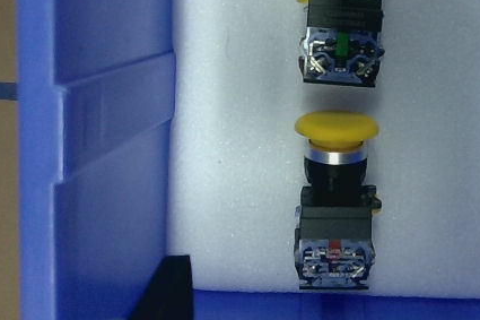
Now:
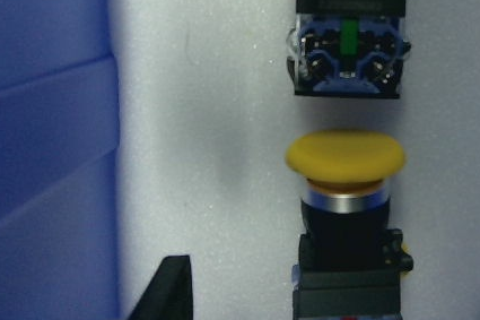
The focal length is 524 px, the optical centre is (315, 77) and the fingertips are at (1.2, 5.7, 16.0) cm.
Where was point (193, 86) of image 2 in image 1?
[229, 75]
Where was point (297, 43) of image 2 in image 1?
[307, 47]
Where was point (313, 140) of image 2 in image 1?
[314, 114]
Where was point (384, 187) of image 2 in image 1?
[363, 149]
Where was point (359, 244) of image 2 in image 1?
[343, 188]
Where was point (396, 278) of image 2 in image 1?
[369, 214]
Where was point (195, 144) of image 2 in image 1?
[229, 117]
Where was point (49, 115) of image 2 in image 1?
[132, 90]
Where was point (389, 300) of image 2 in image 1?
[363, 229]
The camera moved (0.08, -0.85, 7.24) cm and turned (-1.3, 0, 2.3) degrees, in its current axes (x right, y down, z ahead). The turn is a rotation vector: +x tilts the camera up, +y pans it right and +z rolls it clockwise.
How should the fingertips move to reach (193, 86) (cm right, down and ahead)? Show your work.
Same point in image 1: (229, 75)
Lens distortion: small
Without the rotation = (229, 75) rotated by (1.3, 0, -2.3) degrees = (229, 67)
Parallax in x = 229 − 193 = 36 px
Pixels from centre = 229 − 315 = -86 px
Depth = (focal length × move right − pixels from centre × move ahead) ÷ parallax = (524 × 0.08 − (-86) × 7.24) ÷ 36 = (41.92 − (-622.64)) ÷ 36 = 664.56 ÷ 36 = 18.5 cm
Right of the camera = (x − centre x) × depth ÷ focal length = (193 − 315) × 18.5 ÷ 524 = -4.3 cm
Down from the camera = (y − centre y) × depth ÷ focal length = (86 − 77) × 18.5 ÷ 524 = 0.3 cm
Offset = (right, down, depth) − fingertips = (-4.3, 0.3, 18.5) − (1.2, 5.7, 16.0) = (-5.5, -5.4, 2.5) cm
Between the fingers? no
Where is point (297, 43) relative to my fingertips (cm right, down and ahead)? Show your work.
Same point in image 1: (307, 47)
Lens distortion: small
Without the rotation = (307, 47) rotated by (1.3, 0, -2.3) degrees = (306, 35)
Parallax in x = 306 − 297 = 9 px, too small to triangulate
Depth ≈ 15.6 cm
Right of the camera = (x − centre x) × depth ÷ focal length = (297 − 315) × 15.6 ÷ 524 = -0.5 cm
Down from the camera = (y − centre y) × depth ÷ focal length = (43 − 77) × 15.6 ÷ 524 = -1.0 cm
Offset = (right, down, depth) − fingertips = (-0.5, -1.0, 15.6) − (1.2, 5.7, 16.0) = (-1.7, -6.7, -0.4) cm
Between the fingers? no
